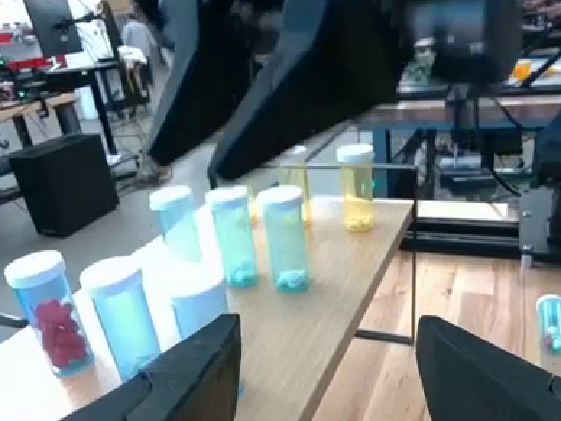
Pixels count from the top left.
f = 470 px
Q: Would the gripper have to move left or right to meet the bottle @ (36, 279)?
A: left
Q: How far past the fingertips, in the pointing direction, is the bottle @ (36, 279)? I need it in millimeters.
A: 104
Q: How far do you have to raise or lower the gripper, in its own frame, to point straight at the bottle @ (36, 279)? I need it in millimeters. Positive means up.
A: -29
